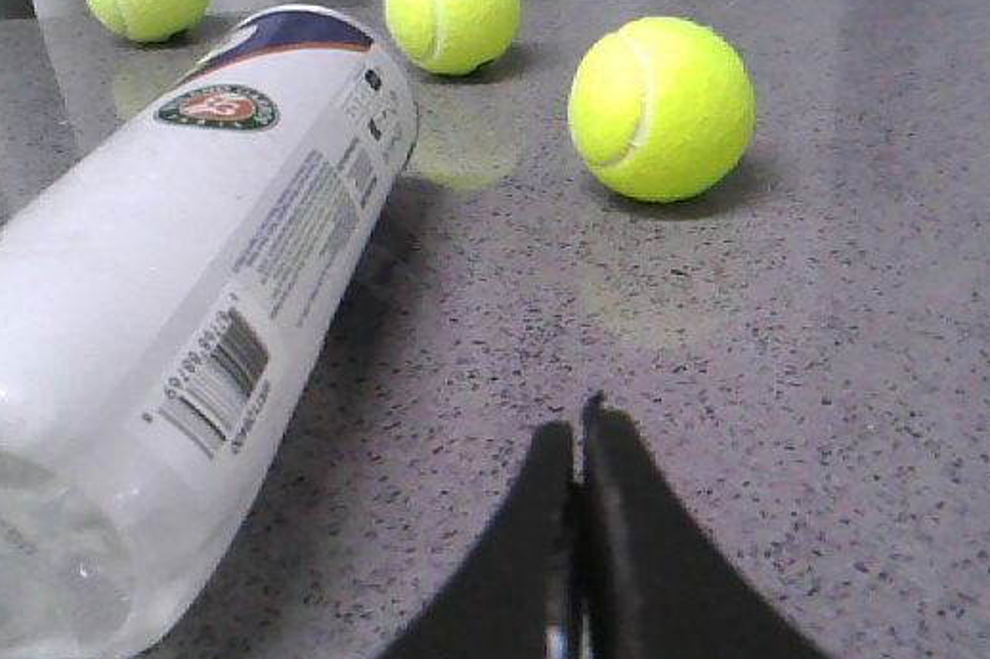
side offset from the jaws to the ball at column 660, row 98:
right: 2.6 centimeters
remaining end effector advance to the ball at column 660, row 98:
21.2 centimeters
